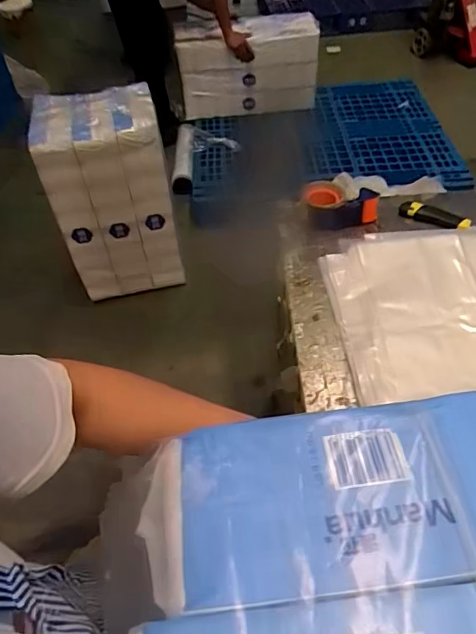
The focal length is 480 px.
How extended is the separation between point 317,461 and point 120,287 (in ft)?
5.551

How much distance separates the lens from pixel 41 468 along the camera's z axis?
346 millimetres

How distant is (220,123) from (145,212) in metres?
1.250

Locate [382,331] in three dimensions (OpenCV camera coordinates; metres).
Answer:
(0.241, 0.024, 0.801)

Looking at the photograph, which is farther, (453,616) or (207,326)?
(207,326)

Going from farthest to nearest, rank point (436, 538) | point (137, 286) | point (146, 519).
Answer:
point (137, 286), point (146, 519), point (436, 538)

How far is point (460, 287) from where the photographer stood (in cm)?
85.7

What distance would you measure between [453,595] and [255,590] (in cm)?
12.2

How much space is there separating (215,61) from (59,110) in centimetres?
121.3

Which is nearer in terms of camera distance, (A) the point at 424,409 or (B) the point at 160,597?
(B) the point at 160,597

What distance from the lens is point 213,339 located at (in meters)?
2.076

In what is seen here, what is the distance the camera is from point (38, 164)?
1.542 meters

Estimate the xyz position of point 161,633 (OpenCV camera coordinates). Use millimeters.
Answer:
(-48, 198, 301)

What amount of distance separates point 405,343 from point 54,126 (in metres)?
1.315

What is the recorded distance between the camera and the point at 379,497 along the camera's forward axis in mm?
332

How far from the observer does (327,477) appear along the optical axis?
1.130 ft

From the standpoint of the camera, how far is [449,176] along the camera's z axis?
2290mm

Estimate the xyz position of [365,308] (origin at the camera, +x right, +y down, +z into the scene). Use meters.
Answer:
(0.222, -0.014, 0.837)

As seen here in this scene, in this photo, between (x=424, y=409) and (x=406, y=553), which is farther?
(x=424, y=409)

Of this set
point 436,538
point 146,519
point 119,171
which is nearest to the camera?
point 436,538

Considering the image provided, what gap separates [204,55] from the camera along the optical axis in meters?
2.511

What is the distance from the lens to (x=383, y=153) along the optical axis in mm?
2455

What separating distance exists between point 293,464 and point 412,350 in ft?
1.585
